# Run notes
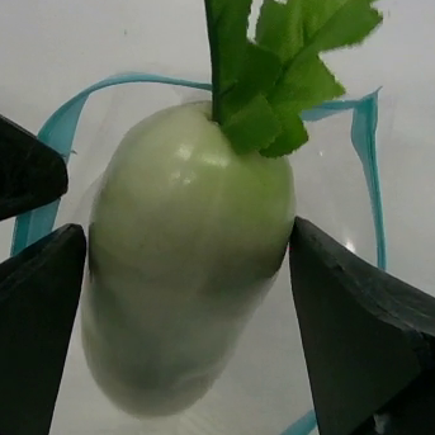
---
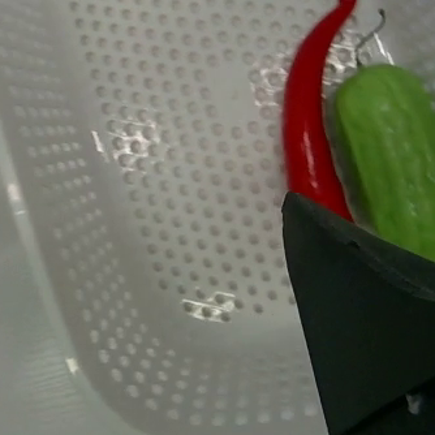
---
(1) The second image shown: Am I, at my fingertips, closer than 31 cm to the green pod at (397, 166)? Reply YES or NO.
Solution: YES
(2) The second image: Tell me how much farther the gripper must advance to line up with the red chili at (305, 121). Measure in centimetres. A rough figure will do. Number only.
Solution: 11
